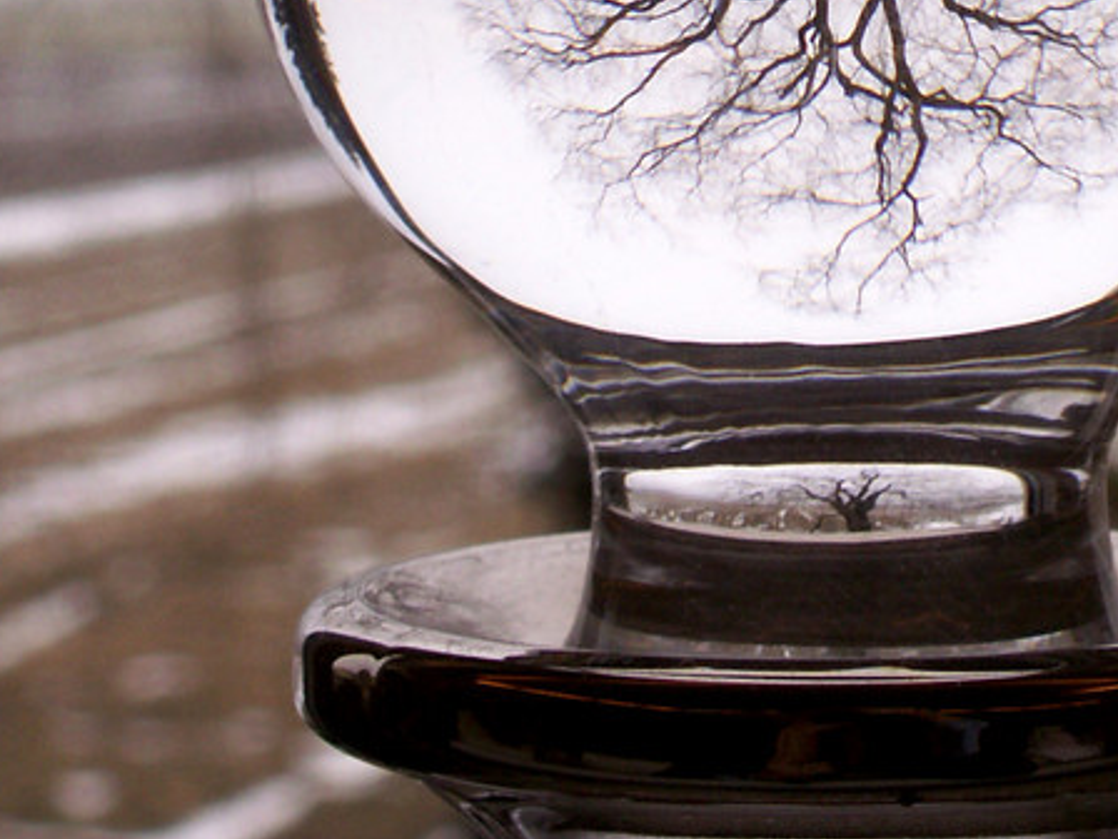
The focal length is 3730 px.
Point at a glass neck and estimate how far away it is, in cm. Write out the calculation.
Position in the image: (849, 560)
Edges: (590, 560), (1114, 565)
Size in pixels = sqrt((1114 - 590)^2 + (565 - 560)^2) = 524 px
Actual size ≈ 2.4 cm
Depth = focal length * actual size / size in pixels = 3730 * 2.4 / 524 = 17.1 cm
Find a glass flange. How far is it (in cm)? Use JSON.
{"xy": [852, 715], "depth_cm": 16.1}
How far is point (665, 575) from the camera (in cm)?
17.3
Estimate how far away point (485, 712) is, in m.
0.167
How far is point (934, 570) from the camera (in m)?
0.172
